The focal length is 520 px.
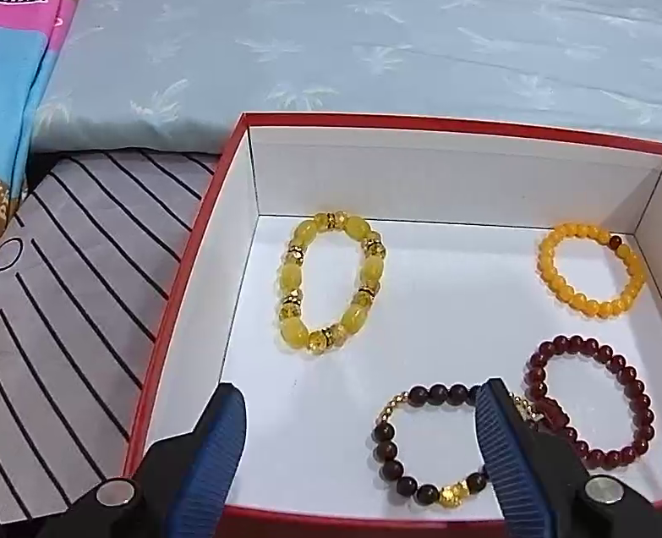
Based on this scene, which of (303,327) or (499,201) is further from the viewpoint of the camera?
(499,201)

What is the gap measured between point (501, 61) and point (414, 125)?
0.532 ft

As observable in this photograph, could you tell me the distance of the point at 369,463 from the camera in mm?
188

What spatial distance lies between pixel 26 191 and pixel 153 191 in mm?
108

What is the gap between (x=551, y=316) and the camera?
0.771 feet

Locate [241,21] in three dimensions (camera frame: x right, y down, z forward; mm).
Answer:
(-75, -200, 385)

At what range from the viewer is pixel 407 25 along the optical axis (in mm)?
385

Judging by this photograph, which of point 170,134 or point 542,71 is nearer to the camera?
point 170,134

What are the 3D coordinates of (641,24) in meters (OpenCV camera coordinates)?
(0.335, -0.266, 0.447)

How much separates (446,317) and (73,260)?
19.7cm

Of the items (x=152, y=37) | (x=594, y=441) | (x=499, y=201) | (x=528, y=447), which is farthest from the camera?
(x=152, y=37)

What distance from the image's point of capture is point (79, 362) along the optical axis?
0.710 feet

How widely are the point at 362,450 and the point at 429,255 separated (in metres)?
0.11

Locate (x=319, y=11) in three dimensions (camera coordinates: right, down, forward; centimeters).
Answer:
(-1.2, -21.5, 39.8)

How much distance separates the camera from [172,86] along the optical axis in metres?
0.31

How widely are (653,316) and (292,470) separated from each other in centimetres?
19.4

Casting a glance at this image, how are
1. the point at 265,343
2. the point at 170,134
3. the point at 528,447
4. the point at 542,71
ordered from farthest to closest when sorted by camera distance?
the point at 542,71 → the point at 170,134 → the point at 265,343 → the point at 528,447

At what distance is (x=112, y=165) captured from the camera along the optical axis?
12.39 inches

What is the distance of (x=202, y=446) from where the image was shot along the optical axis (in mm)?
94

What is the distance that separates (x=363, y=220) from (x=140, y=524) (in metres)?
0.21

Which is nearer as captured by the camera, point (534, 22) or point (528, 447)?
point (528, 447)

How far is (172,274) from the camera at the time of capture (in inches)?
9.95

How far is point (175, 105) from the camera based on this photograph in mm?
298
